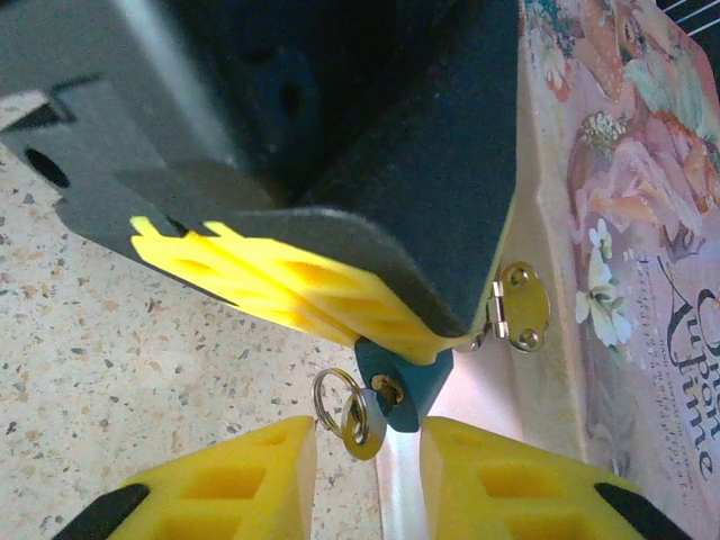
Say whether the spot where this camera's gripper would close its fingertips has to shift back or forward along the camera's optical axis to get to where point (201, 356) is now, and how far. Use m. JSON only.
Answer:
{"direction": "forward", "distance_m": 0.044}

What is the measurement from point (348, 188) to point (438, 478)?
57 mm

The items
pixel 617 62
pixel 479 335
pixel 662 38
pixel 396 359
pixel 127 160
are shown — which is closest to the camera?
pixel 127 160

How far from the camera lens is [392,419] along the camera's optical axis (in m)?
0.10

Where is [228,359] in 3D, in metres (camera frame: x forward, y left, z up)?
(0.142, 0.043, -0.027)

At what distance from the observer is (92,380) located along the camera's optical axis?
119 millimetres

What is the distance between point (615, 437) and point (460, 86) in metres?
0.10

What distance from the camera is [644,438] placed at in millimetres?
121

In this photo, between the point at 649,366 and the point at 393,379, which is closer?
the point at 393,379

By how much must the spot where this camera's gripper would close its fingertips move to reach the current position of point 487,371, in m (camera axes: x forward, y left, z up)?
(0.024, -0.032, 0.009)

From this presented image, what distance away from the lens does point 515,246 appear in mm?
111

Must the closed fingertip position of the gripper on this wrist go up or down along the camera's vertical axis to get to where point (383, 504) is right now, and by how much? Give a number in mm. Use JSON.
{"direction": "down", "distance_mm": 54}

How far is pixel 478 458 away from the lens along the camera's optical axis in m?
0.07

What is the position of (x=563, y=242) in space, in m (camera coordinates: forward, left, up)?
(0.110, -0.051, 0.008)

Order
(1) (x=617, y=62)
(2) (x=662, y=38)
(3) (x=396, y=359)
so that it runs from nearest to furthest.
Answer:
(3) (x=396, y=359), (1) (x=617, y=62), (2) (x=662, y=38)

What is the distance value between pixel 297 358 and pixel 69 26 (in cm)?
13.6

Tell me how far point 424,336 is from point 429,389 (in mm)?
31

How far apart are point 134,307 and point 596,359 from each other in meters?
0.13

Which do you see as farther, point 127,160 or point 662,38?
point 662,38

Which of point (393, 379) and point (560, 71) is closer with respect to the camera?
point (393, 379)

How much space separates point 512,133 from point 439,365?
0.05m

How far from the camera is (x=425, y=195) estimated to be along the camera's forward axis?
0.04 m

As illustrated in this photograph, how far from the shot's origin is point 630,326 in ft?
0.41

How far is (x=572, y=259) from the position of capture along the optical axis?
11.2cm

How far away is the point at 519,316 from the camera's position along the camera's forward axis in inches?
4.29

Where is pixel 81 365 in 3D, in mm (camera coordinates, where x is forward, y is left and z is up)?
(118, 76, -25)

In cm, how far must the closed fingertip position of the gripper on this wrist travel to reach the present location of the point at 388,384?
1.2
